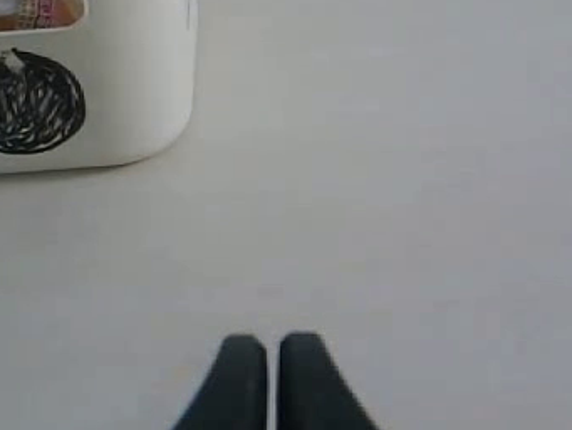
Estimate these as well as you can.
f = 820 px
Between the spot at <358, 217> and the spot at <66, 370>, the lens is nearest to the spot at <66, 370>.
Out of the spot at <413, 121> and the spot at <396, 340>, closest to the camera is the spot at <396, 340>.
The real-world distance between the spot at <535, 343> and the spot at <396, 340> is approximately 0.058 metres.
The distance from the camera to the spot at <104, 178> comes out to 0.464 metres.
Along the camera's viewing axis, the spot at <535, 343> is 0.353 metres out.
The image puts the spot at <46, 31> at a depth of 0.405 metres.
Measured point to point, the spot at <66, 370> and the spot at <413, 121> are 0.252 metres apart.
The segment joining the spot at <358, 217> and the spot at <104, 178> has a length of 0.146 metres.
